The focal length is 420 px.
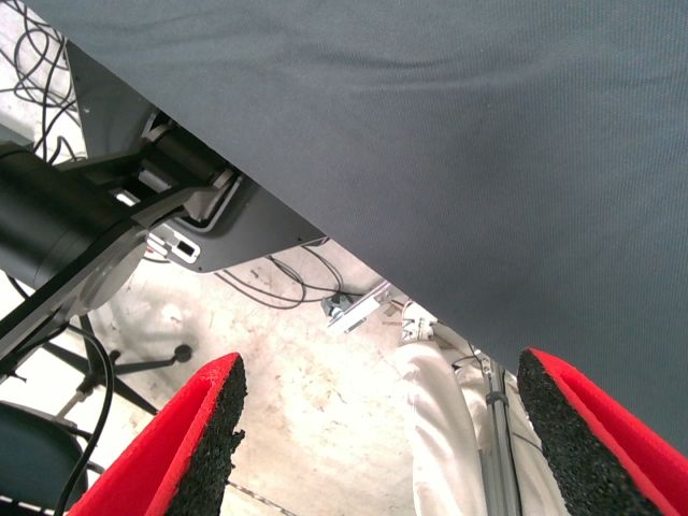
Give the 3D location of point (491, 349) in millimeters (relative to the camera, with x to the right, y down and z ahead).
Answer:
(80, 46, 226)

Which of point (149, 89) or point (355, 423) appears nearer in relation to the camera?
point (149, 89)

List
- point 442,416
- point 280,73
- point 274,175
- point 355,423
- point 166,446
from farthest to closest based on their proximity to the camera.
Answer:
point 355,423
point 442,416
point 274,175
point 280,73
point 166,446

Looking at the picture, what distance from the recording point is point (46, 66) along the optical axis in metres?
1.133

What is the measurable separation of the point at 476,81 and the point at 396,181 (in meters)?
0.051

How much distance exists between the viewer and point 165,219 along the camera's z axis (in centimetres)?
70.8

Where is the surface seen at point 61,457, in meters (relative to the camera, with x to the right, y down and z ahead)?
(-0.843, 0.568, 1.213)

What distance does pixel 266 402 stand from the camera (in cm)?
180.5

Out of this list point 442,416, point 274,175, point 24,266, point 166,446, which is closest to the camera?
point 166,446

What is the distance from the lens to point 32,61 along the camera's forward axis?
1.136 meters

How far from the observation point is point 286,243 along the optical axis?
906mm

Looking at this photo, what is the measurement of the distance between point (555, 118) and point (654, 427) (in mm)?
190

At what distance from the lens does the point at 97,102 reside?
0.812m

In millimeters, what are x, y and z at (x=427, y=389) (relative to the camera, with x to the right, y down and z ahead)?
(220, 332, 1112)

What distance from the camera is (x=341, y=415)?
1745 mm

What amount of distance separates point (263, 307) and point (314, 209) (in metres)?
1.344

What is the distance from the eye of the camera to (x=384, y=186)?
18.8 centimetres

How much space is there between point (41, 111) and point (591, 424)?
155.8 centimetres

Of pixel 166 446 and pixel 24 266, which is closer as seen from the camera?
pixel 166 446

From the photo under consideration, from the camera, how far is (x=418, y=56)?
15.7 cm

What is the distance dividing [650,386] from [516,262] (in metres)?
0.108

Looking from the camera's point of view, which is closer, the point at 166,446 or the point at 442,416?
the point at 166,446

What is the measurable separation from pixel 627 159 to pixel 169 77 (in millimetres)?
193
